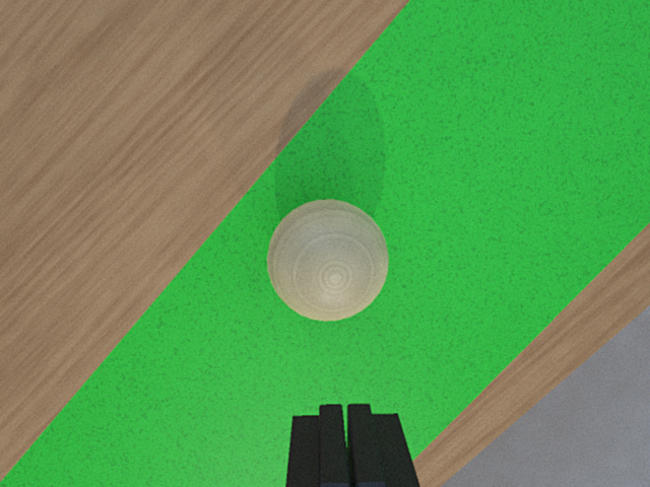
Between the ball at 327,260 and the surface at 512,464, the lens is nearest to the ball at 327,260.
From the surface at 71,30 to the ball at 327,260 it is 18.5 centimeters.
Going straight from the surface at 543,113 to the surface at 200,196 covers 22.1 centimeters.
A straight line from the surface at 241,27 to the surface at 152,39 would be 4.9 centimeters long.
